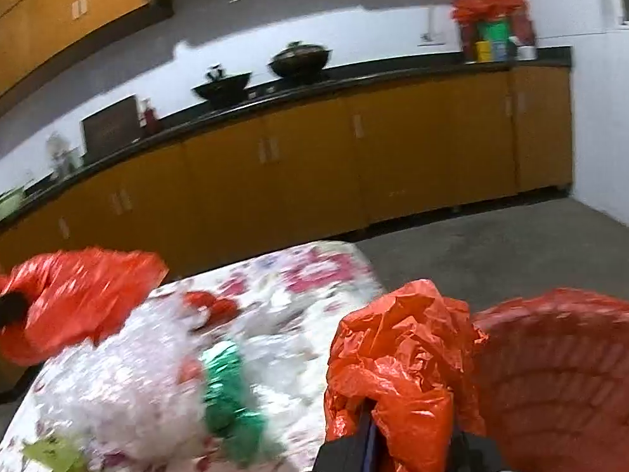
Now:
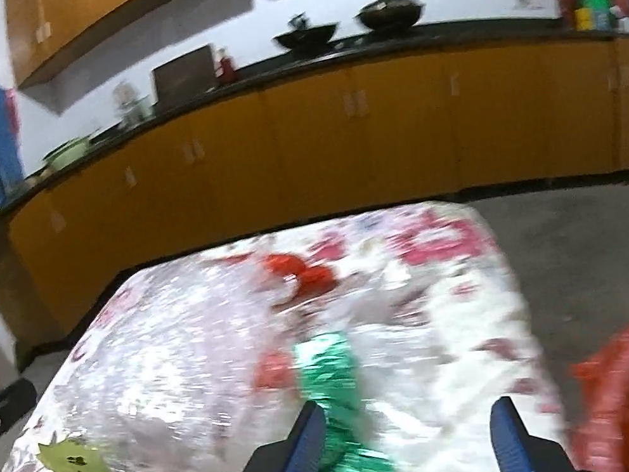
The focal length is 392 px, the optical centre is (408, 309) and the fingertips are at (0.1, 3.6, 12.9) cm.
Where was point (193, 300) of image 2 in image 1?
[133, 326]
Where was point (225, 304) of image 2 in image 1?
[156, 327]
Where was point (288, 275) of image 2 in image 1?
[201, 306]
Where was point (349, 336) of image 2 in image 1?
[240, 343]
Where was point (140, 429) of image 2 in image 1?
[99, 416]
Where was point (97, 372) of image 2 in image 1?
[70, 378]
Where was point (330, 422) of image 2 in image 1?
[223, 396]
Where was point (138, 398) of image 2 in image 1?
[99, 390]
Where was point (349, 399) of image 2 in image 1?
[236, 382]
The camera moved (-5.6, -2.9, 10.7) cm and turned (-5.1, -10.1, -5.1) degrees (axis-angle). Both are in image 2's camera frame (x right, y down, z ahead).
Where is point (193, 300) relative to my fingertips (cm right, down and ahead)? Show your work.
Same point in image 1: (133, 326)
Lens distortion: too large to triangulate
Depth by eye ≈ 25.9 cm
Right of the camera ≈ -16.0 cm
Down from the camera ≈ -0.7 cm
Offset = (right, down, depth) − fingertips = (-16.0, -0.7, 25.9) − (0.1, 3.6, 12.9) = (-16.1, -4.3, 13.0) cm
Is that point where the fingertips would close? no
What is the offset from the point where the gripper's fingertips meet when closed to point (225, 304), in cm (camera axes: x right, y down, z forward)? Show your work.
Same point in image 1: (156, 327)
Lens distortion: large, but it has little effect on this depth
With the camera's turn undone = (156, 327) rotated by (5.1, 10.1, 5.1) degrees = (245, 274)
Parallax in y = 274 − 304 = -30 px
Pixels from centre = 274 − 309 = -35 px
Depth = (focal length × move down − pixels from centre × move ahead) / parallax = (392 × (-2.9) − (-35) × 10.7) / (-30) = (-1136.8 − (-374.5)) / (-30) = -762.3 / (-30) = 25.4 cm
Right of the camera ≈ -12.8 cm
Down from the camera ≈ -0.3 cm
Offset = (right, down, depth) − fingertips = (-12.8, -0.3, 25.4) − (0.1, 3.6, 12.9) = (-12.9, -3.9, 12.5) cm
Is that point where the fingertips would close? no
